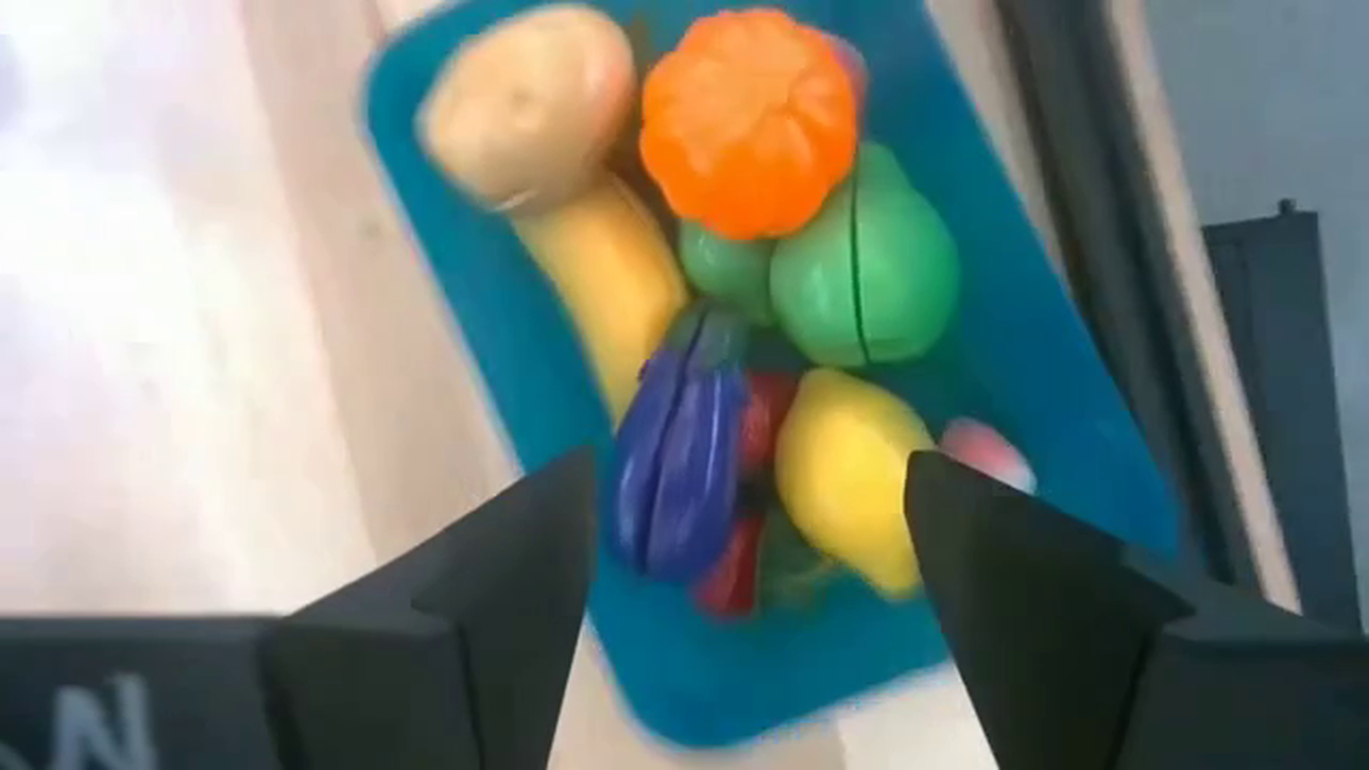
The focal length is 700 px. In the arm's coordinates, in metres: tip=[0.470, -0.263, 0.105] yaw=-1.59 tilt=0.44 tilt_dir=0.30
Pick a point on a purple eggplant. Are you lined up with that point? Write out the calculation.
Purple eggplant: at (683, 448)
Spot straight below the gripper: (764, 468)
Error right in the picture: about -0.019 m
Error up in the picture: about 0.007 m
Picture right, in the arm's axes = (cos(yaw), sin(yaw)) = (cos(-1.59), sin(-1.59)) = (-0.019, -1.000)
Picture up, in the arm's axes = (-sin(yaw), cos(yaw)) = (1.000, -0.019)
Move = error right * picture right + error up * picture up = -0.019 * (-0.019, -1.000) + 0.007 * (1.000, -0.019) = (0.007, 0.019) m
New position = tip + move = (0.470, -0.263) + (0.007, 0.019) = (0.477, -0.244) m
Length of the move = sqrt(0.007^2 + 0.019^2) = 0.02025 m
Lined up (within 0.02 m)? 0.02025 >= 0.02, so no
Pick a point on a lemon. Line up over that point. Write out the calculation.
Lemon: at (858, 482)
Spot straight below the gripper: (764, 468)
Error right in the picture: about 0.023 m
Error up in the picture: about -0.002 m
Picture right, in the arm's axes = (cos(yaw), sin(yaw)) = (cos(-1.59), sin(-1.59)) = (-0.019, -1.000)
Picture up, in the arm's axes = (-sin(yaw), cos(yaw)) = (1.000, -0.019)
Move = error right * picture right + error up * picture up = 0.023 * (-0.019, -1.000) + (-0.002) * (1.000, -0.019) = (-0.002, -0.023) m
New position = tip + move = (0.470, -0.263) + (-0.002, -0.023) = (0.468, -0.286) m
Length of the move = sqrt((-0.002)^2 + (-0.023)^2) = 0.023 m
Lined up before the move (within 0.02 m)? 0.023 >= 0.02, so no
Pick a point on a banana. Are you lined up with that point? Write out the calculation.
Banana: at (610, 270)
Spot straight below the gripper: (764, 468)
Error right in the picture: about -0.040 m
Error up in the picture: about 0.052 m
Picture right, in the arm's axes = (cos(yaw), sin(yaw)) = (cos(-1.59), sin(-1.59)) = (-0.019, -1.000)
Picture up, in the arm's axes = (-sin(yaw), cos(yaw)) = (1.000, -0.019)
Move = error right * picture right + error up * picture up = -0.040 * (-0.019, -1.000) + 0.052 * (1.000, -0.019) = (0.053, 0.039) m
New position = tip + move = (0.470, -0.263) + (0.053, 0.039) = (0.523, -0.224) m
Length of the move = sqrt(0.053^2 + 0.039^2) = 0.066 m
Lined up (within 0.02 m)? 0.066 >= 0.02, so no
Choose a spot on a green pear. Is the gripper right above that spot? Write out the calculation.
Green pear: at (869, 270)
Spot straight below the gripper: (764, 468)
Error right in the picture: about 0.025 m
Error up in the picture: about 0.048 m
Picture right, in the arm's axes = (cos(yaw), sin(yaw)) = (cos(-1.59), sin(-1.59)) = (-0.019, -1.000)
Picture up, in the arm's axes = (-sin(yaw), cos(yaw)) = (1.000, -0.019)
Move = error right * picture right + error up * picture up = 0.025 * (-0.019, -1.000) + 0.048 * (1.000, -0.019) = (0.048, -0.026) m
New position = tip + move = (0.470, -0.263) + (0.048, -0.026) = (0.518, -0.289) m
Length of the move = sqrt(0.048^2 + (-0.026)^2) = 0.055 m
Lined up (within 0.02 m)? 0.055 >= 0.02, so no
